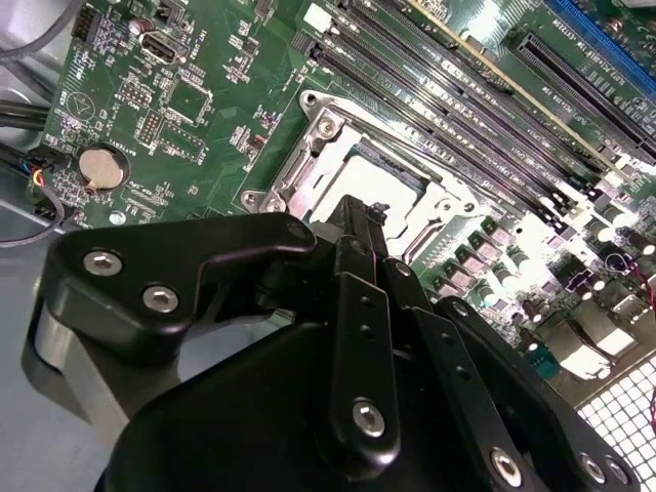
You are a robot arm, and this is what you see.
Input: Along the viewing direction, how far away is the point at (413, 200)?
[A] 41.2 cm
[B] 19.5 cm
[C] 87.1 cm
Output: [B] 19.5 cm
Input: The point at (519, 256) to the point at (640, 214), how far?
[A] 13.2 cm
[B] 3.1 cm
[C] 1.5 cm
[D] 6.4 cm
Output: [D] 6.4 cm
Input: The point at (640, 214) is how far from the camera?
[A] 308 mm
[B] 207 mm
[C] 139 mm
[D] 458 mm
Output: [B] 207 mm
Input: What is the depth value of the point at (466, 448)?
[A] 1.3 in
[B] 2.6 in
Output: [B] 2.6 in
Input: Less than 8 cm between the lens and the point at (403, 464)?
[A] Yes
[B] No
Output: [A] Yes
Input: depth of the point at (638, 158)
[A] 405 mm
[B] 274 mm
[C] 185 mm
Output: [C] 185 mm
